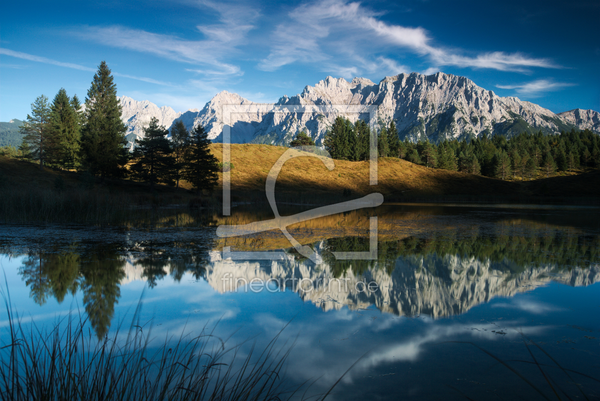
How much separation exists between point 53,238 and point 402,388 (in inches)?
436

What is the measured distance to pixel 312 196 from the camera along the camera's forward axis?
1577 inches

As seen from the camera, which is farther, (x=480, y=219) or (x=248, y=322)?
(x=480, y=219)

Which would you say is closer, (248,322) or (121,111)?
(248,322)

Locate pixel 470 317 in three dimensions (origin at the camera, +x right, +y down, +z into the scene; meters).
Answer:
(2.31, 1.58, 4.59)

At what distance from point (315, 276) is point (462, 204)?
3754 cm

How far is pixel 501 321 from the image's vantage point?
14.5 ft

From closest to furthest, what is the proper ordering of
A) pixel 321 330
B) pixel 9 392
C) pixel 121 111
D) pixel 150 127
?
pixel 9 392 < pixel 321 330 < pixel 150 127 < pixel 121 111

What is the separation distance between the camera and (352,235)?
12555 mm

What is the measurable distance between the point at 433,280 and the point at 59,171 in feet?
160

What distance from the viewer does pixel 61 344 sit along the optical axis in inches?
136

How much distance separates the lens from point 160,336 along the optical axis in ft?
12.6

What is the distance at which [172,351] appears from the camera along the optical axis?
3.51 metres

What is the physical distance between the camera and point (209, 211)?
23.8 m

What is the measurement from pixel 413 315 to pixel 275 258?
171 inches

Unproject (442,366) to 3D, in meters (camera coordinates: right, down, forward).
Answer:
(1.37, 1.60, 3.26)

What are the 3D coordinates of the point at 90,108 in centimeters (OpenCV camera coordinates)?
(-2722, -1202, 4406)

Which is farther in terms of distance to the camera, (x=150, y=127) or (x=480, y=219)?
(x=150, y=127)

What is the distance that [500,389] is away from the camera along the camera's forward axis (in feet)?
9.46

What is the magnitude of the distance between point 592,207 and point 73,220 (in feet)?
139

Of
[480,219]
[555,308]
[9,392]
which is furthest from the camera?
[480,219]

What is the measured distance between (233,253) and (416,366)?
6336mm

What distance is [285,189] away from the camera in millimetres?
48625
